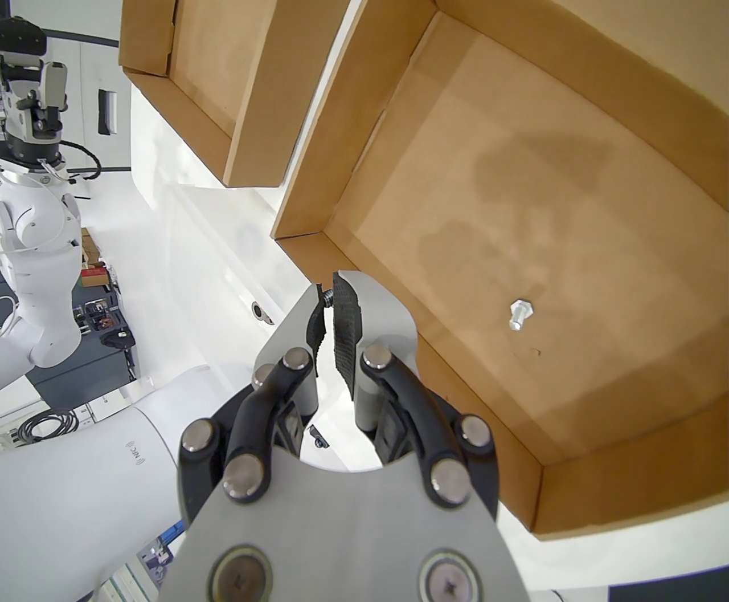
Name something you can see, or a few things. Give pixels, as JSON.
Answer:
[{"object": "small threaded bolt", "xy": [326, 296]}]

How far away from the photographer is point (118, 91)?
2.302ft

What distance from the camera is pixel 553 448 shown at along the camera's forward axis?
8.32 inches

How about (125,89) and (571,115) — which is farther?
(125,89)

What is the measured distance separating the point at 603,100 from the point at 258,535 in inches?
9.21

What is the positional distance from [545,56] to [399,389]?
19.7cm

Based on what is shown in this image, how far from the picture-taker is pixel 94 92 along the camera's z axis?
0.664 m

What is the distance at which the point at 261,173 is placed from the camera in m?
0.288

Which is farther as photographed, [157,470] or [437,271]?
[157,470]

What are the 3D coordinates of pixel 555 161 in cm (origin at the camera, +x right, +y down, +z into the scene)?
(13.1, -8.4, 16.3)

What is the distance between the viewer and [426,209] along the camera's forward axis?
225 mm

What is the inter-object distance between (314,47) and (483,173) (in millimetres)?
179

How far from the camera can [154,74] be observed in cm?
38.7

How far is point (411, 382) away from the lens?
78mm

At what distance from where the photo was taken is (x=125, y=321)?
4201 millimetres

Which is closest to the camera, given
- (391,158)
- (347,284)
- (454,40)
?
(347,284)

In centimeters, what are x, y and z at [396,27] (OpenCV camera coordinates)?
(3.2, -17.3, 16.6)

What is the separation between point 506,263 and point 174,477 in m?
0.543
